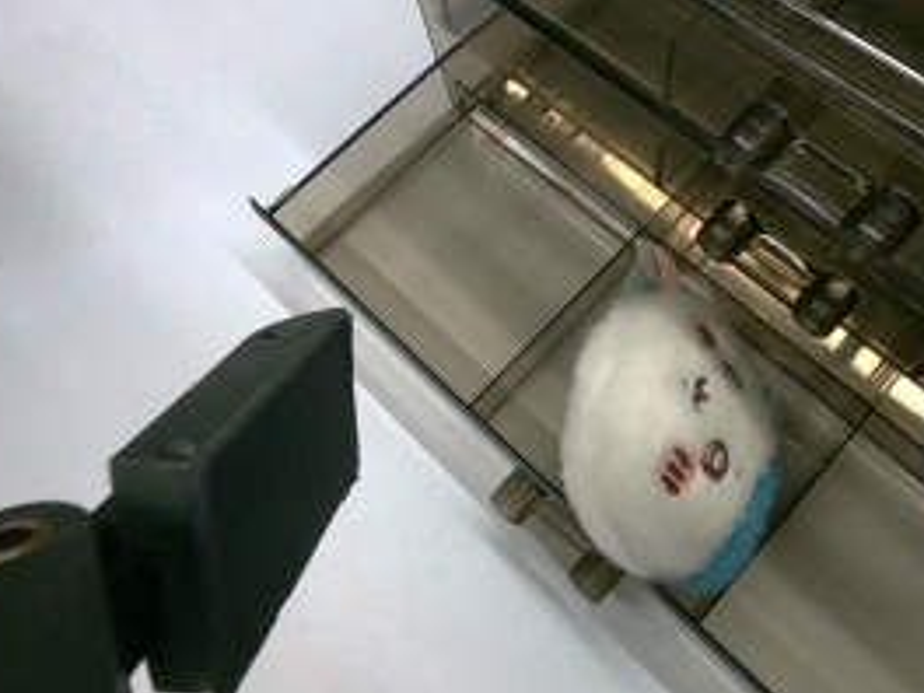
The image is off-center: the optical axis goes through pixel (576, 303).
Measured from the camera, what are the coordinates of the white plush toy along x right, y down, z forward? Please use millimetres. (18, 26, 147)
